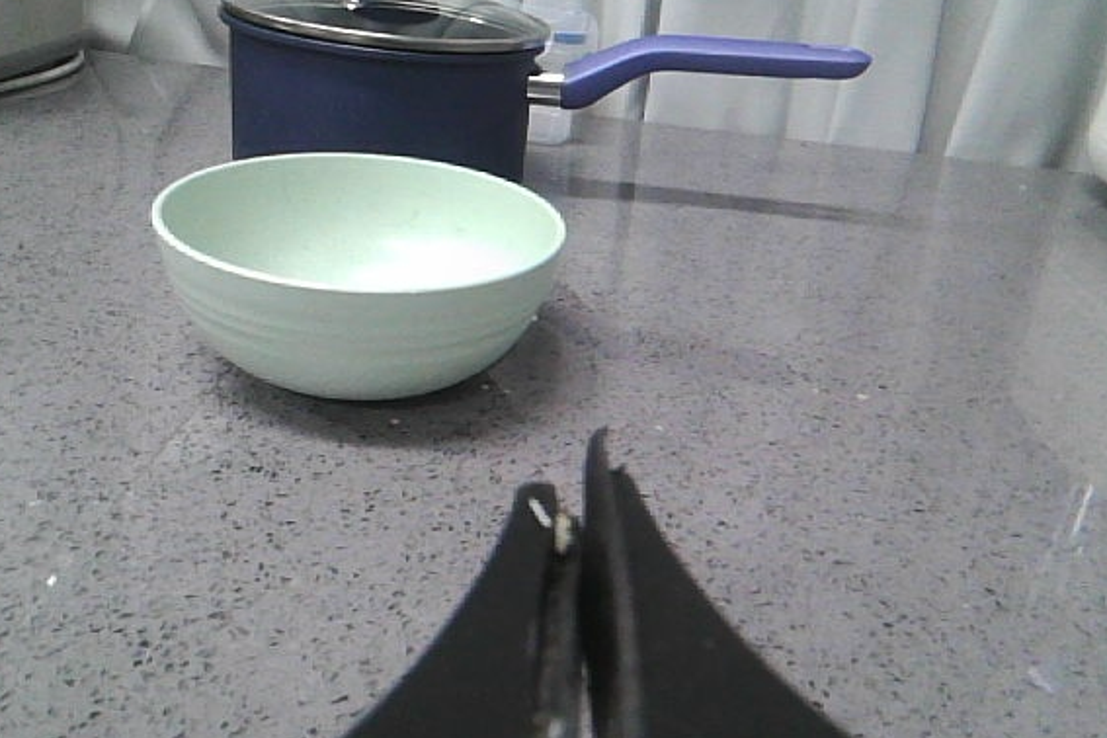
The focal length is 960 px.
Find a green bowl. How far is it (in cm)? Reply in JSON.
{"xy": [360, 270], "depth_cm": 38.3}
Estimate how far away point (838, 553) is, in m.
0.271
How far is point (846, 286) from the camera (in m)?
0.467
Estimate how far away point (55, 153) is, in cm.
52.0
